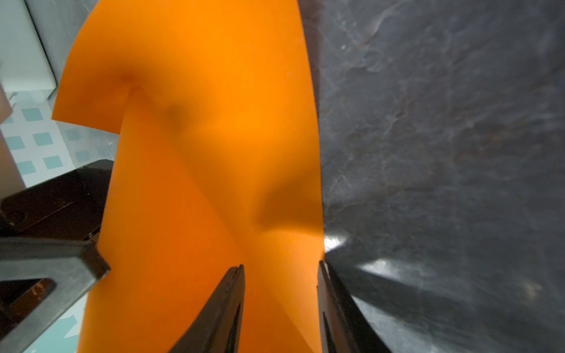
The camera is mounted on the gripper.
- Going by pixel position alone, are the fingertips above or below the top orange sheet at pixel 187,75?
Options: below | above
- below
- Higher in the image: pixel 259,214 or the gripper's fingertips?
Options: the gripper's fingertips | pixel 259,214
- pixel 259,214
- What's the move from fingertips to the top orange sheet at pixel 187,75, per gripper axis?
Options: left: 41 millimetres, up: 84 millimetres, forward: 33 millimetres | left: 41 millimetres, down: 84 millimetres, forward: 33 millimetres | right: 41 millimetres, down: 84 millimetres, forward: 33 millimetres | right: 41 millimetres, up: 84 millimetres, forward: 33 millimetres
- left: 41 millimetres, up: 84 millimetres, forward: 33 millimetres
